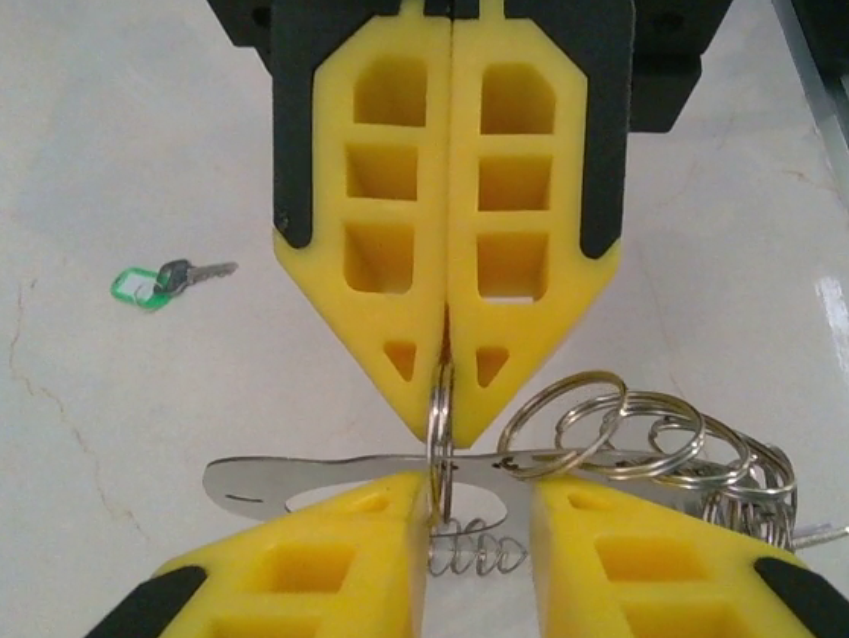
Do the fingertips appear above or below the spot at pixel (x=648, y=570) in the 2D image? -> Above
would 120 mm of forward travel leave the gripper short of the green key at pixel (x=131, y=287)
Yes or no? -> Yes
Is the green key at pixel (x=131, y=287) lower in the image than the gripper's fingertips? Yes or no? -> No
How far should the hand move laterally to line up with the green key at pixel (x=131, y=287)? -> Left: 21.0 cm
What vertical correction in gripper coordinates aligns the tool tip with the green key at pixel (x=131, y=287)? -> Down: 9.0 cm
